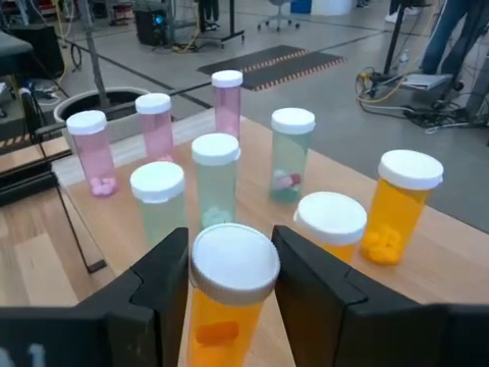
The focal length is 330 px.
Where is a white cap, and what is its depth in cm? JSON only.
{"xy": [234, 255], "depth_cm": 9.3}
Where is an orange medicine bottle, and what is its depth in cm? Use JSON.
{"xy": [411, 171], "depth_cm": 15.2}
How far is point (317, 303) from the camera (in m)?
0.070
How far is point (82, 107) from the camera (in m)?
0.469
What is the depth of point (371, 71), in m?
2.877
